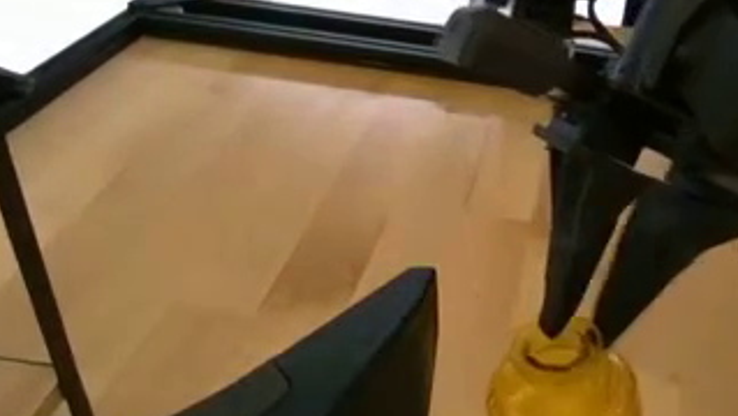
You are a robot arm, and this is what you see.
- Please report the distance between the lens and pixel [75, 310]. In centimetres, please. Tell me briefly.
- Pixel [75, 310] is at a depth of 44.5 cm.
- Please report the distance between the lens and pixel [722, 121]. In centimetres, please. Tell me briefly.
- Pixel [722, 121] is at a depth of 21.3 cm.
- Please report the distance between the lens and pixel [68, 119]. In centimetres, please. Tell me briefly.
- Pixel [68, 119] is at a depth of 60.7 cm.
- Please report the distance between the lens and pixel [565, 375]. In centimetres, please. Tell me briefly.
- Pixel [565, 375] is at a depth of 27.1 cm.
